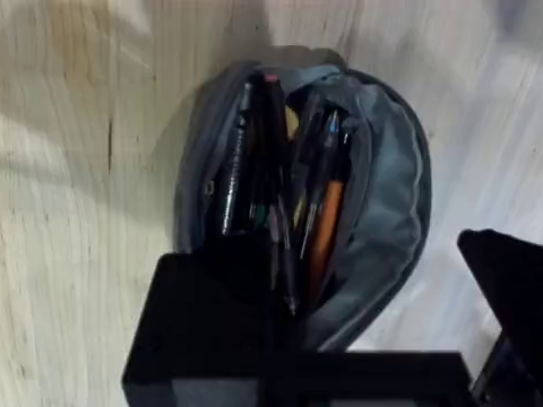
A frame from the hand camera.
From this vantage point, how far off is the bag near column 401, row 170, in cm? 19.9
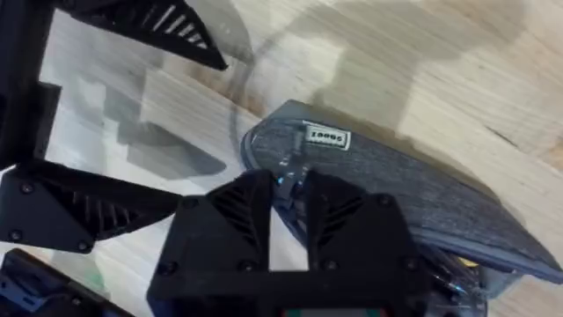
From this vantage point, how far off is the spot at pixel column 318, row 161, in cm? 22.6
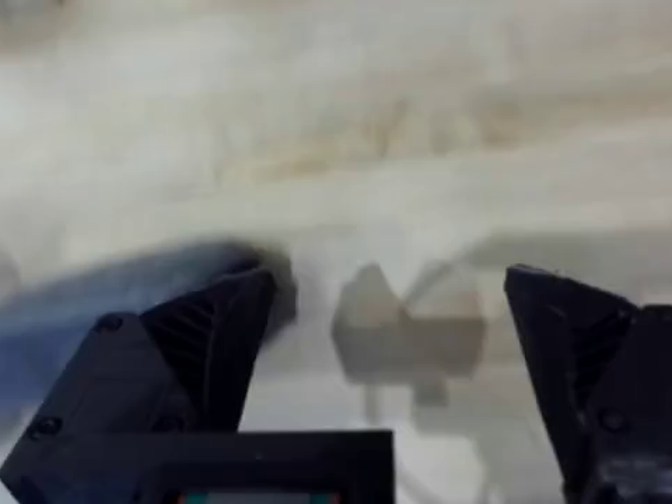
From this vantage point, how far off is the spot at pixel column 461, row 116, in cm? 32.5
